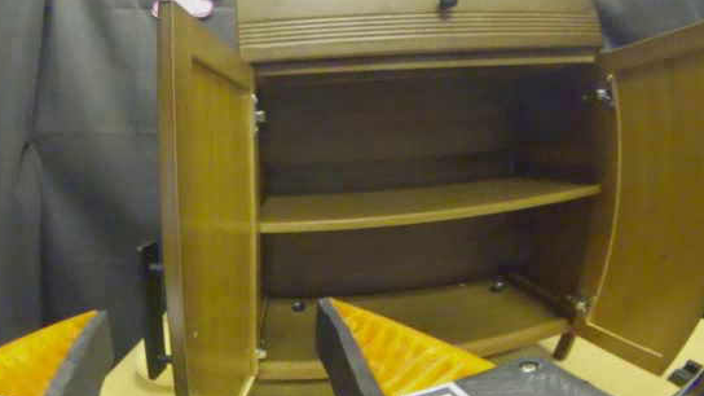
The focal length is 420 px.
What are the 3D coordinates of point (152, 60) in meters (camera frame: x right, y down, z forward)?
(-0.560, -0.441, 1.011)

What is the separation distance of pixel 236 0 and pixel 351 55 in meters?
0.183

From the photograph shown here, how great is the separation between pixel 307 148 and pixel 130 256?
2.024 feet

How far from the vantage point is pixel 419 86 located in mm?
869

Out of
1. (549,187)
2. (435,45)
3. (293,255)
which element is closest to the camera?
(435,45)

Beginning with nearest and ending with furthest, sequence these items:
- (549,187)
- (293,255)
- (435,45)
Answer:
(435,45)
(549,187)
(293,255)

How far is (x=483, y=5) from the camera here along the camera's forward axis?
21.14 inches

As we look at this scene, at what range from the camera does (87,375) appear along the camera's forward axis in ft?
0.335

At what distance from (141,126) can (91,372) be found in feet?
3.500

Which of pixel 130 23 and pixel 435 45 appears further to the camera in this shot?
pixel 130 23

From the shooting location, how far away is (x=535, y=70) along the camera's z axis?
25.03 inches

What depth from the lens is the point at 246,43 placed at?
19.36 inches

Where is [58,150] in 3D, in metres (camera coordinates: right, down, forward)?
(-0.776, -0.114, 0.901)

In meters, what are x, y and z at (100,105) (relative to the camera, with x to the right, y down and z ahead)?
(-0.682, -0.272, 0.950)

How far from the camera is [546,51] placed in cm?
56.4

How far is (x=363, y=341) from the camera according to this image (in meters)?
0.129

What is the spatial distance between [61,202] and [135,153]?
26.4 cm

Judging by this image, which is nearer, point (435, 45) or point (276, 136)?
point (435, 45)

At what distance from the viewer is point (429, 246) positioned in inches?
36.68

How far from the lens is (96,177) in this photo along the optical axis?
0.957 metres

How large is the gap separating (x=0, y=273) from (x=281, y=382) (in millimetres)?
712

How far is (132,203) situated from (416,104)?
782mm
